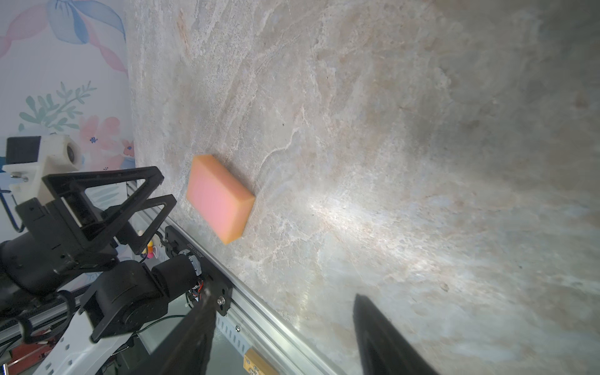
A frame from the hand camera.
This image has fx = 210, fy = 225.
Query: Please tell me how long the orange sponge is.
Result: The longest side of the orange sponge is approximately 10.8 centimetres.
